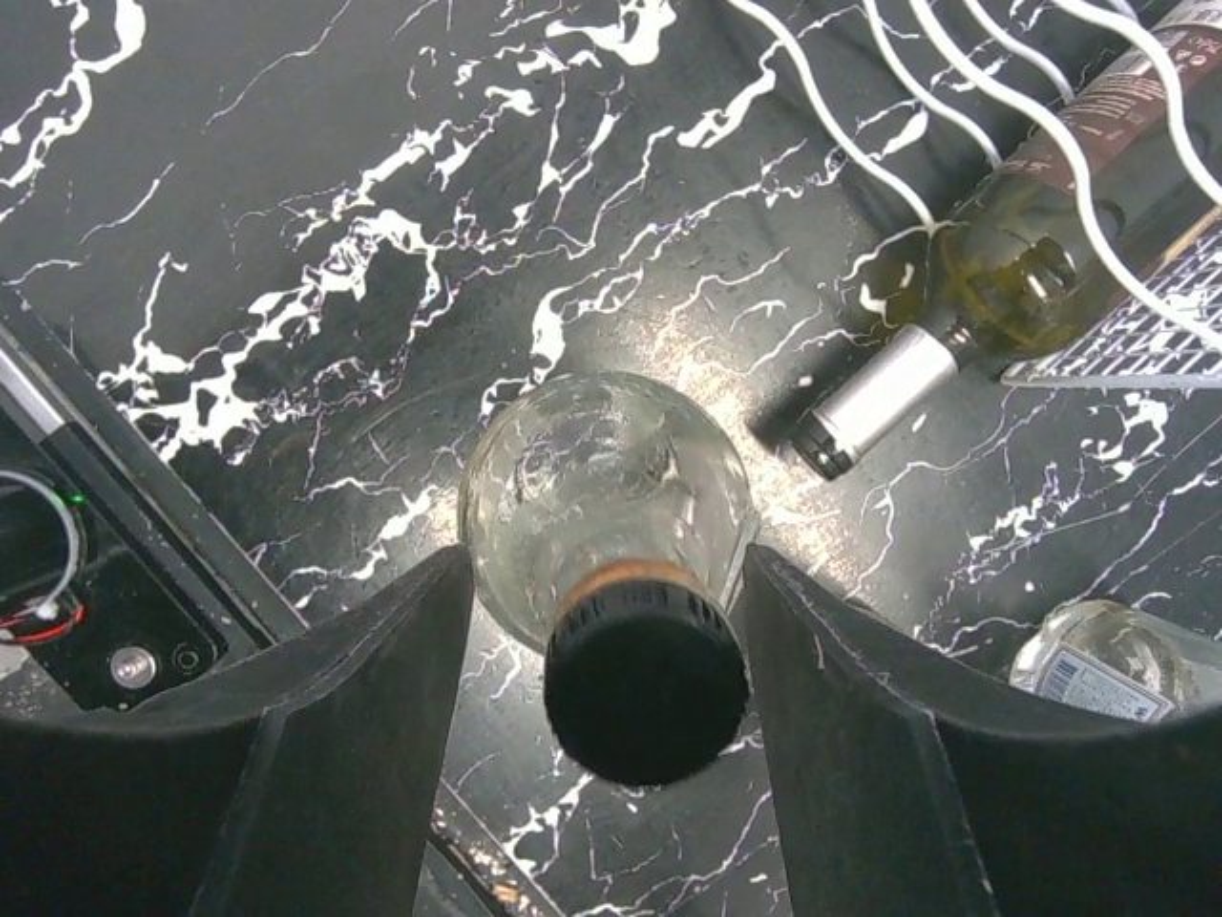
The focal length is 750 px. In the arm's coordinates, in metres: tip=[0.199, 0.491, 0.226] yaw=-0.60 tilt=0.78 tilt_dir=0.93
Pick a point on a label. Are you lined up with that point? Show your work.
Label: pixel (1075, 679)
Where the gripper would land, going straight down: (604, 565)
Offset right in the image ≈ 0.215 m
Offset up in the image ≈ -0.088 m
Image right, in the arm's axes = (cos(yaw), sin(yaw)) = (cos(-0.60), sin(-0.60)) = (0.825, -0.565)
Image up, in the arm's axes = (-sin(yaw), cos(yaw)) = (0.565, 0.825)
Move = offset right × image right + offset up × image up = 0.215 × (0.825, -0.565) + (-0.088) × (0.565, 0.825) = (0.128, -0.194) m
Goal = tip + move = (0.199, 0.491) + (0.128, -0.194) = (0.327, 0.297) m
Distance to move = √(0.128² + (-0.194)²) = 0.232 m
Lined up (within 0.02 m)? 0.232 ≥ 0.02, so no
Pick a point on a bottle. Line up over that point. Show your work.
Bottle: pixel (1020, 285)
Where the gripper would land, going straight down: (604, 565)
Offset right in the image ≈ 0.165 m
Offset up in the image ≈ 0.079 m
Image right, in the arm's axes = (cos(yaw), sin(yaw)) = (cos(-0.60), sin(-0.60)) = (0.825, -0.565)
Image up, in the arm's axes = (-sin(yaw), cos(yaw)) = (0.565, 0.825)
Move = offset right × image right + offset up × image up = 0.165 × (0.825, -0.565) + 0.079 × (0.565, 0.825) = (0.181, -0.028) m
Goal = tip + move = (0.199, 0.491) + (0.181, -0.028) = (0.380, 0.463) m
Distance to move = √(0.181² + (-0.028)²) = 0.183 m
Lined up before moving (within 0.02 m)? 0.183 ≥ 0.02, so no
